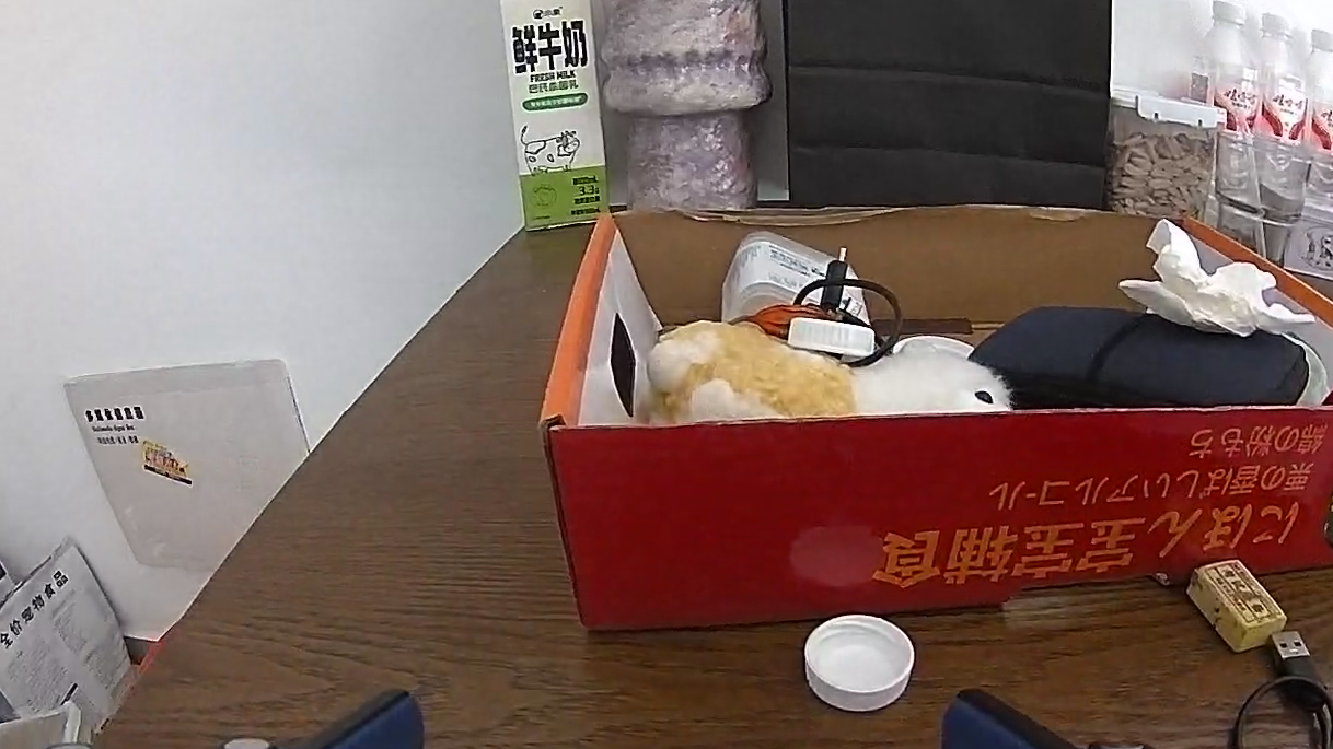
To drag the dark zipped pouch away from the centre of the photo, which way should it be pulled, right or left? Right
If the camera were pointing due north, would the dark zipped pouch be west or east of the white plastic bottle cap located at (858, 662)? East
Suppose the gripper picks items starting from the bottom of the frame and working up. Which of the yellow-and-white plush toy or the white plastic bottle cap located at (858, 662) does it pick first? The white plastic bottle cap
